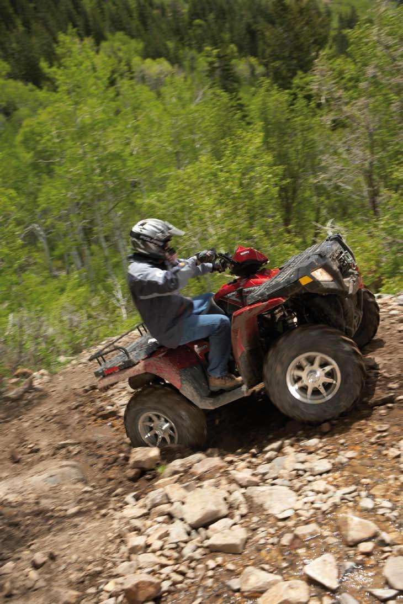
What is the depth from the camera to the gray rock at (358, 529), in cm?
284.2
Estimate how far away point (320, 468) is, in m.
3.689
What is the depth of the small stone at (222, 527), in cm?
341.4
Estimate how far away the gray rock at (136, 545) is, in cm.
348.2
